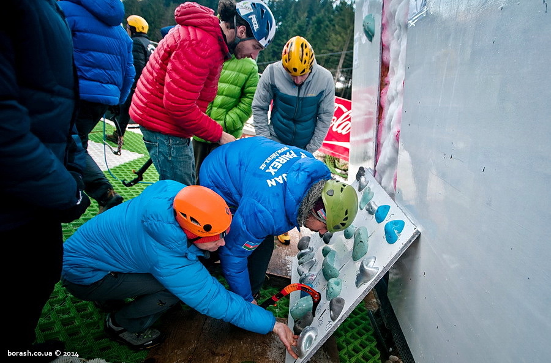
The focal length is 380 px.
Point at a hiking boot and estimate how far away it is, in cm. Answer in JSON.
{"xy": [133, 338], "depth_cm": 185.6}
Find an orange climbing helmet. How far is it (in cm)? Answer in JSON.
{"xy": [202, 213], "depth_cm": 152.9}
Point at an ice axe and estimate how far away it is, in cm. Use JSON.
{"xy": [290, 290], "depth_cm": 192.4}
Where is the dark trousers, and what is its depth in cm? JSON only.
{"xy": [29, 276], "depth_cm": 133.8}
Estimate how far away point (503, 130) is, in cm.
113.9
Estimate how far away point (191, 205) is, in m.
1.533
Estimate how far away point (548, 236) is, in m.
0.995
